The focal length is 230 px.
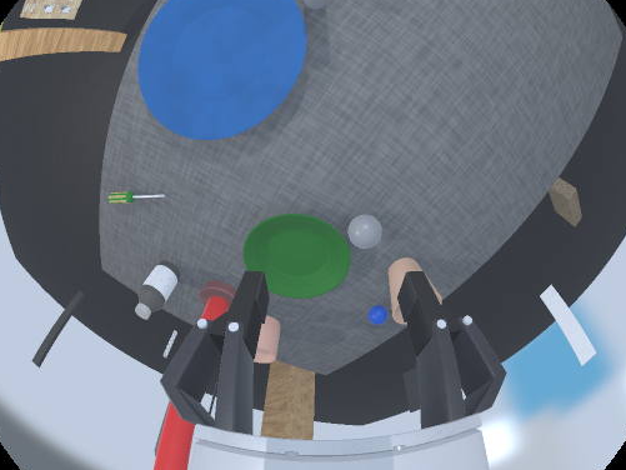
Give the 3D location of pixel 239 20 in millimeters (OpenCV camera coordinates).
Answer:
(-90, -261, 189)

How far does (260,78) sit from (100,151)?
1652 millimetres

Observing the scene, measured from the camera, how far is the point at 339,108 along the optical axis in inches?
10.15

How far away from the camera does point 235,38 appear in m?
0.203

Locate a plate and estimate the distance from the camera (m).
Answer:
[298,255], 0.378 m

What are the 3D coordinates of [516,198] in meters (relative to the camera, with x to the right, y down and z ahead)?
(0.367, -0.066, 0.305)

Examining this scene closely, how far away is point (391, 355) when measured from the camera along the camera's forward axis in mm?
2171

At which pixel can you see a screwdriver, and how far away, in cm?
(128,196), 30.7 cm

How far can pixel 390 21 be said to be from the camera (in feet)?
0.621

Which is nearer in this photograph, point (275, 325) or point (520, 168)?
point (520, 168)

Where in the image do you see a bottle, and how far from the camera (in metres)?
(156, 289), 0.348 metres

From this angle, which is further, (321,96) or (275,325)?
(275,325)

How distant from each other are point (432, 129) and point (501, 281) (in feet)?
6.861

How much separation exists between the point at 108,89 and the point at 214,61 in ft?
4.773

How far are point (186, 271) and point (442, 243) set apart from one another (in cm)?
48.4

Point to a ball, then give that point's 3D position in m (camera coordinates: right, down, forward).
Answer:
(365, 231), at (0.069, -0.004, 0.302)

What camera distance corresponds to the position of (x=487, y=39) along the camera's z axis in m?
0.176

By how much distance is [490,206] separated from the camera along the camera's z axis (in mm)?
319

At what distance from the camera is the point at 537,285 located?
1639 mm

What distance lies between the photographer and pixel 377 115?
0.854ft

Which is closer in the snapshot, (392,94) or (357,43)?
(357,43)

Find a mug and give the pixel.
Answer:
(268, 341)
